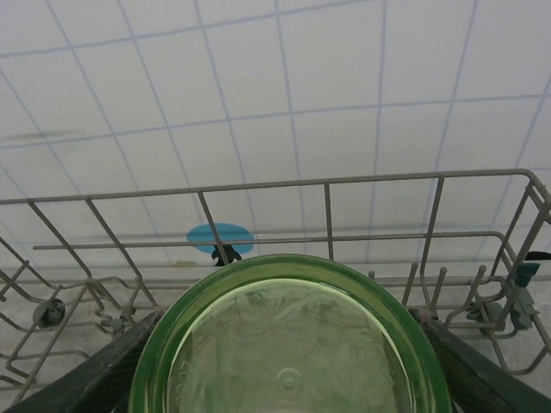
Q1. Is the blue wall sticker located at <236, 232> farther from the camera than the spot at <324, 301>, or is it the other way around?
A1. the blue wall sticker located at <236, 232>

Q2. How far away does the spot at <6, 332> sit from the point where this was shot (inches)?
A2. 16.1 inches

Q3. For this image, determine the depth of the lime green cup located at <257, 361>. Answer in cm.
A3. 8.9 centimetres

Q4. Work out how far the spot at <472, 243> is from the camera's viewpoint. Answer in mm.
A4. 395 millimetres

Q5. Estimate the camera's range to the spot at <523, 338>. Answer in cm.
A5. 31.4 centimetres

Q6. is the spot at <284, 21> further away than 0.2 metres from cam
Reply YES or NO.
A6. YES

